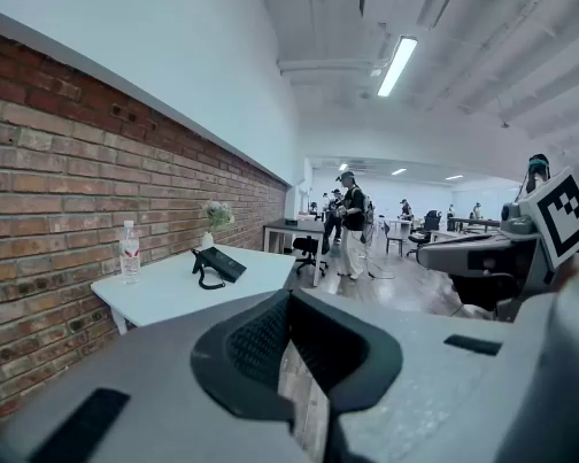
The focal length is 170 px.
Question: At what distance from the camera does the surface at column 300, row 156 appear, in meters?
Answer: 3.353 m.

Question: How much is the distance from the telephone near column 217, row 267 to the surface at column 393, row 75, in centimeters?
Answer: 293.7 cm.

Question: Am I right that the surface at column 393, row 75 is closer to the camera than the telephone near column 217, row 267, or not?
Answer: No.

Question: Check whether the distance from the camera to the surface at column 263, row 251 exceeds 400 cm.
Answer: No.

